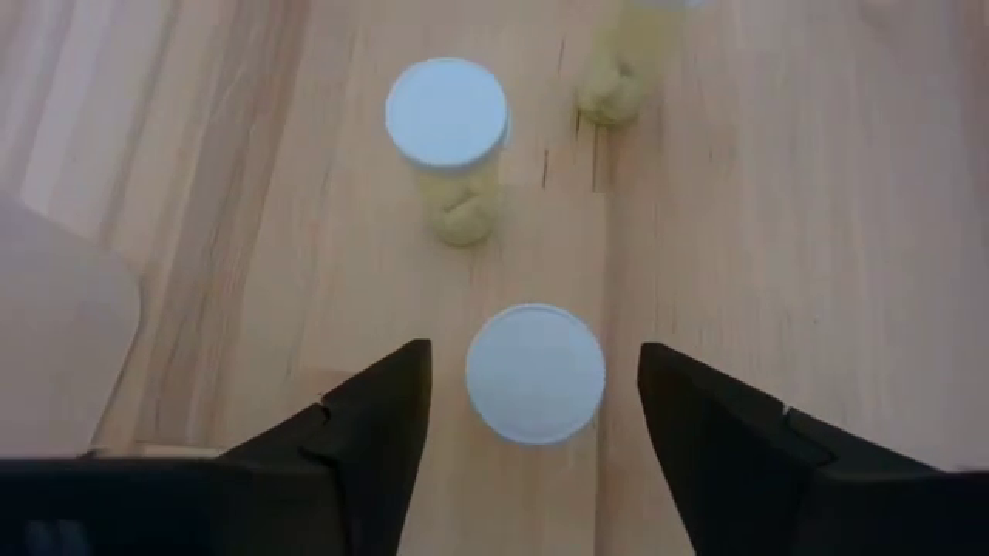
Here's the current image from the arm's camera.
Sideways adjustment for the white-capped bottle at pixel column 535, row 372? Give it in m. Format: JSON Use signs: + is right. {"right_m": -0.003}
